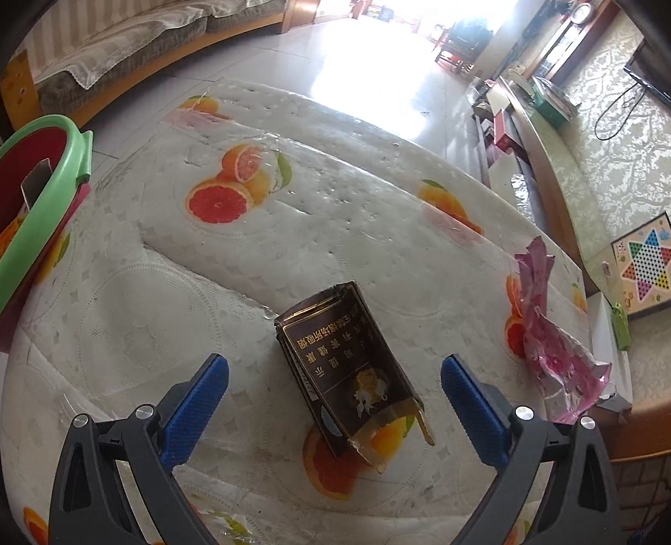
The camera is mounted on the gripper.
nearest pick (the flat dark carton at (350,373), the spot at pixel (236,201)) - the flat dark carton at (350,373)
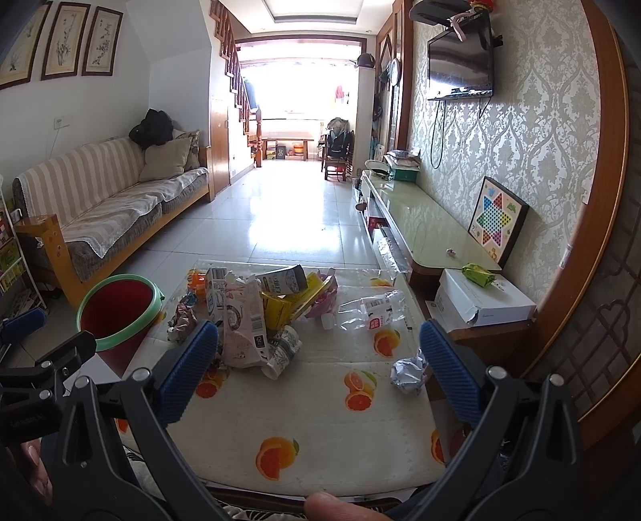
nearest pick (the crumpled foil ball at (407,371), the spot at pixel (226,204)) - the crumpled foil ball at (407,371)
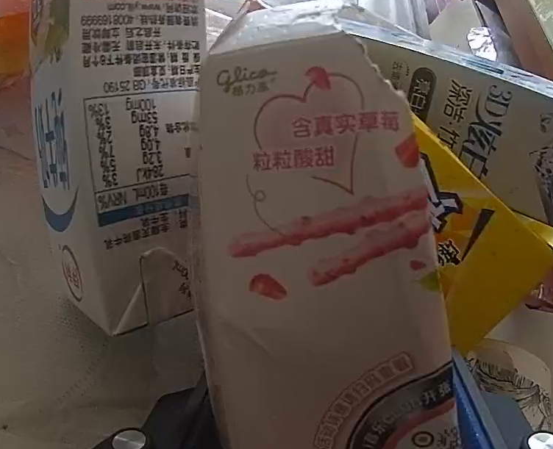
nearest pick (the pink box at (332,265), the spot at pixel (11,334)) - the pink box at (332,265)
